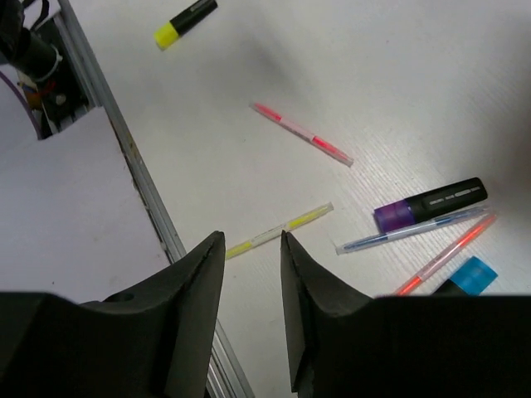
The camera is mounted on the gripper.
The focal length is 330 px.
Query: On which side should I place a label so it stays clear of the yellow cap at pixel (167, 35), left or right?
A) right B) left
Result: A
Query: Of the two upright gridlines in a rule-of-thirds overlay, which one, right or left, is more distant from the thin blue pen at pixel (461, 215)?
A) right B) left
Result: B
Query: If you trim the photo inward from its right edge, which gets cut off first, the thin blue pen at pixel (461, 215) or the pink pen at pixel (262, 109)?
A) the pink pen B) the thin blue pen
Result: B
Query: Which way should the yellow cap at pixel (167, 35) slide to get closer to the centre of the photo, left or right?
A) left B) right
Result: B
